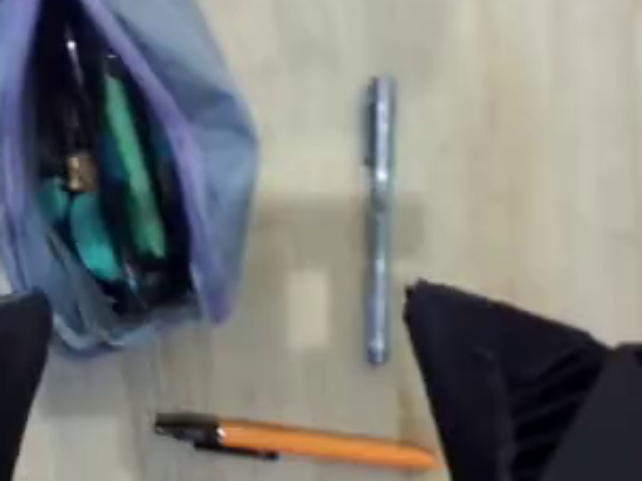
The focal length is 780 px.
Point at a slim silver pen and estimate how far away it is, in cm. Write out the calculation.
Position in the image: (381, 216)
Edge pixels: (379, 77), (379, 365)
Span in the image = 365 - 77 = 288 px
Real span: about 14.1 cm
Distance = focal length * real span / span in the image = 780 * 14.1 / 288 = 38.2 cm
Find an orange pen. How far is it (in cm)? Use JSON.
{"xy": [302, 443], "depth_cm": 39.1}
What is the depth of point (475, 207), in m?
0.39
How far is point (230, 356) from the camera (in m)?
0.39
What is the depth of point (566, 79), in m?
0.39
